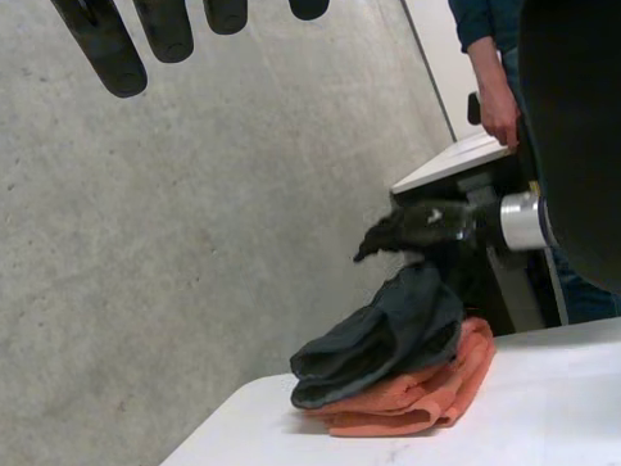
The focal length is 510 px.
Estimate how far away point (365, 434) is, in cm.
57.8
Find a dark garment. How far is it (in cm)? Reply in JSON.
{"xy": [408, 329], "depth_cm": 55.7}
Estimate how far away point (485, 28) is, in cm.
104.2
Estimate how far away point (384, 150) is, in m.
1.836
